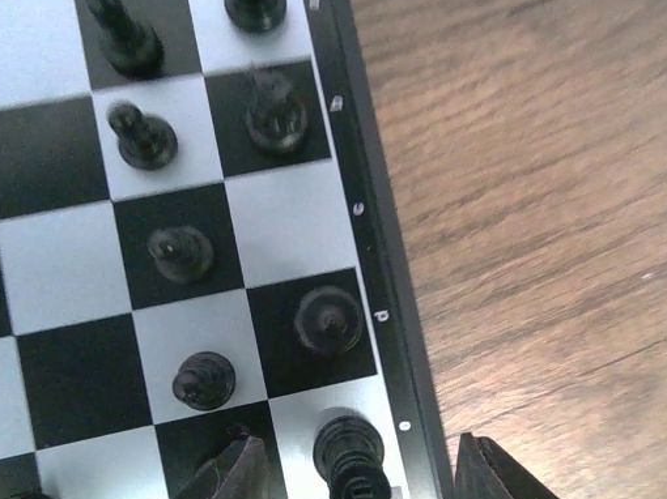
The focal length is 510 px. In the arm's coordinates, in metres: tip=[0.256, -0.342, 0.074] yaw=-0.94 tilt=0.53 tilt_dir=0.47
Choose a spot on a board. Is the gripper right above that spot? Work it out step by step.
Board: pixel (66, 337)
Going straight down, the gripper lands at: (356, 446)
Offset right in the image ≈ -0.077 m
Offset up in the image ≈ 0.024 m
Image right, in the arm's axes = (cos(yaw), sin(yaw)) = (cos(-0.94), sin(-0.94)) = (0.590, -0.808)
Image up, in the arm's axes = (-sin(yaw), cos(yaw)) = (0.808, 0.590)
Move = offset right × image right + offset up × image up = -0.077 × (0.590, -0.808) + 0.024 × (0.808, 0.590) = (-0.026, 0.076) m
Goal = tip + move = (0.256, -0.342) + (-0.026, 0.076) = (0.230, -0.266) m
Length of the move = √((-0.026)² + 0.076²) = 0.080 m
Lined up (within 0.02 m)? 0.080 ≥ 0.02, so no
